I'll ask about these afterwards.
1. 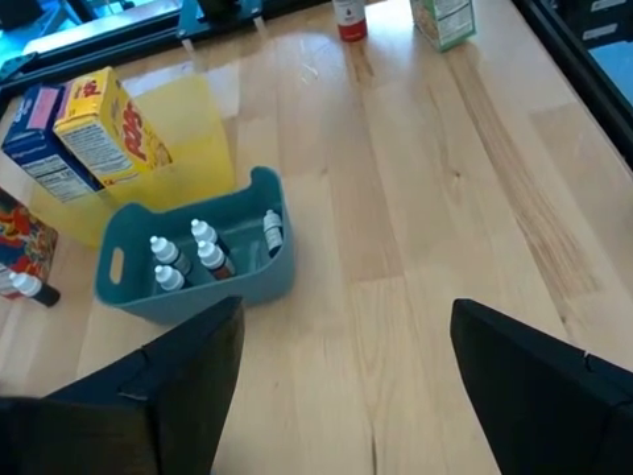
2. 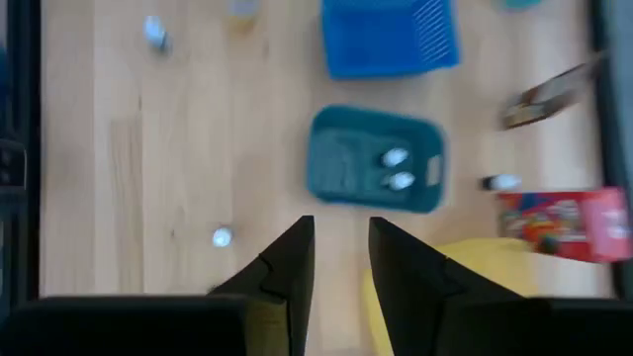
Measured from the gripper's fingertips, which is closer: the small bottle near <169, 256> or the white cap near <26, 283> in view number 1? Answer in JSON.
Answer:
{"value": "small bottle"}
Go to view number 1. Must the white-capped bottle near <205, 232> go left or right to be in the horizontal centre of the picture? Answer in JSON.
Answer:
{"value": "right"}
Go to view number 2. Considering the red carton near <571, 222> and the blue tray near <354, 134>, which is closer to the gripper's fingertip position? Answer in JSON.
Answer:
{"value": "blue tray"}
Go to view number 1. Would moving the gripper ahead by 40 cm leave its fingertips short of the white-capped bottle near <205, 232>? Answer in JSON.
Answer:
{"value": false}
